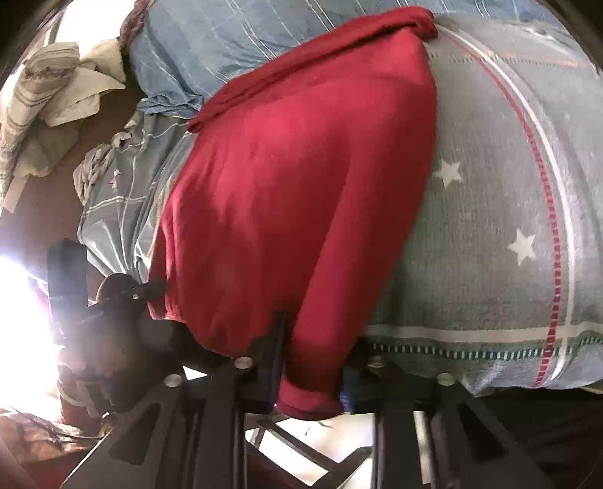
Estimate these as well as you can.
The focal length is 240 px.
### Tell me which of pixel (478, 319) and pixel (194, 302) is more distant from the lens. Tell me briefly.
Pixel (194, 302) is further.

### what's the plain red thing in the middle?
A garment, seemingly folded

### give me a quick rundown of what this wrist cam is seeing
A red garment is lying over what looks like a bed with a grey sheet patterned with stripes and white stars, and its lower end is bunched up at the black gripper. There's a blue patterned cloth at the top and a pile of pale cloths at the upper left. Bright light comes in from the left edge.

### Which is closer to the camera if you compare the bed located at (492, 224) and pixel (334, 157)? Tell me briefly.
The bed located at (492, 224) is nearer the lens.

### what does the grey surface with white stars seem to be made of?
Woven fabric, probably cotton

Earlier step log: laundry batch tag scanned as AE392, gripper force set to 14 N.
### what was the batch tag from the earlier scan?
AE392

